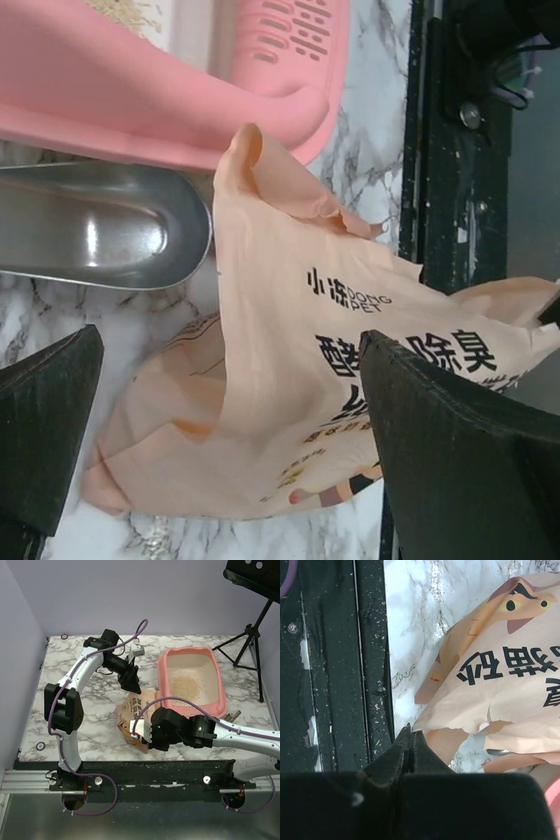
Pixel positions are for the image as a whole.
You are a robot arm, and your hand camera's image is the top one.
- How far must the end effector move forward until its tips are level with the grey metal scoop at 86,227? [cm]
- roughly 13.8 centimeters
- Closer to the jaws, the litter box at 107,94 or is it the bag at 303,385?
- the bag
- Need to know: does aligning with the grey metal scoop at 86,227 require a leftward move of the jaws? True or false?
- true
